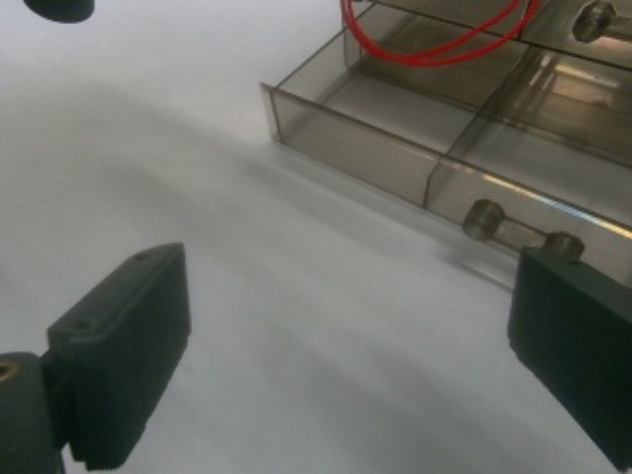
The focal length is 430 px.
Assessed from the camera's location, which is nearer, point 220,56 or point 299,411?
point 299,411

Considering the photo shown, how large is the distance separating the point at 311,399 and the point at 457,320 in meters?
0.05

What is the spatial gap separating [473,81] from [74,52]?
0.23 meters

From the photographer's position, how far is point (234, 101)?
0.722 feet

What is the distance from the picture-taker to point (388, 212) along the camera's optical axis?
0.17 metres

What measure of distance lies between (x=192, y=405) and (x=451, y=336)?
85mm

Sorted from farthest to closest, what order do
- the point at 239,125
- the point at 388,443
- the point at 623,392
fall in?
the point at 239,125
the point at 388,443
the point at 623,392

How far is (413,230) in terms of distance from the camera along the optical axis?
16.6 centimetres

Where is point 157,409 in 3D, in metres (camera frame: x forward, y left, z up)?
(0.131, 0.049, -0.053)

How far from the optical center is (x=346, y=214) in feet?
0.56

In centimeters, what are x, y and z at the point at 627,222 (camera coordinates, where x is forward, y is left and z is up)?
(16.2, -11.7, 0.6)

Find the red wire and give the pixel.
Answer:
[419, 60]

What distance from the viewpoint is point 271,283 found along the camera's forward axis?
0.15 metres

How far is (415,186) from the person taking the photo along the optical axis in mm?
163

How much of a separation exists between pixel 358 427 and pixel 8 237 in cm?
15.8

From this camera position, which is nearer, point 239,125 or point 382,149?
point 382,149

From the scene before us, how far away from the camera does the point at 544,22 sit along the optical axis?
0.524 ft

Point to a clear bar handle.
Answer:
[514, 232]

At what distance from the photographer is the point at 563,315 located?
70mm
